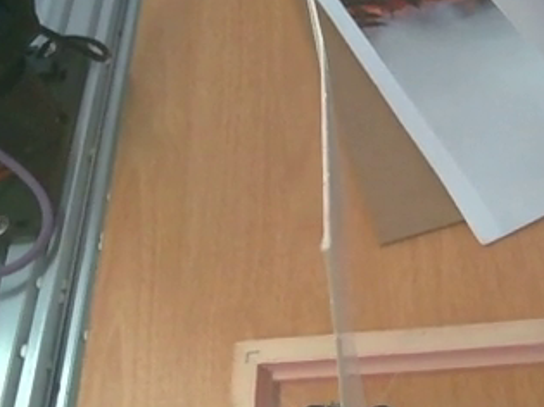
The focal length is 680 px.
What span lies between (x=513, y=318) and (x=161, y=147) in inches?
11.27

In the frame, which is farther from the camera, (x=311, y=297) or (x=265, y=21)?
(x=265, y=21)

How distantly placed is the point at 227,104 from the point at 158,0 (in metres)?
0.16

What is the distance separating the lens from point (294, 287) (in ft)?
1.41

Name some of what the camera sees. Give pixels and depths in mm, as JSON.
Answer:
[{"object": "brown backing board", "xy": [394, 183], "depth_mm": 455}]

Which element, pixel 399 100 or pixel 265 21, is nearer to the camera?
pixel 399 100

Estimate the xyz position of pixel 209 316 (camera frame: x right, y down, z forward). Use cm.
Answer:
(-3.8, 7.1, 43.2)

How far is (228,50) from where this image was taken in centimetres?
57.3

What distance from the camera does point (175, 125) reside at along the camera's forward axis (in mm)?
536

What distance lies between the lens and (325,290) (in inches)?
16.70

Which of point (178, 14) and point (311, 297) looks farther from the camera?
point (178, 14)

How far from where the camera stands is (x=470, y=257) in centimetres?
41.4

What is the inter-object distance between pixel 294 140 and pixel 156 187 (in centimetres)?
10.6

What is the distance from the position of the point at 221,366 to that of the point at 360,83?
0.24m

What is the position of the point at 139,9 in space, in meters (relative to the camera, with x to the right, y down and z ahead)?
(-0.119, -0.176, 0.631)

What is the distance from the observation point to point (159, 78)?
57.1cm

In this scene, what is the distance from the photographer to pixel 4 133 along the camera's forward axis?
497 mm

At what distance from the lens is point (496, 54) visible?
50.1 centimetres
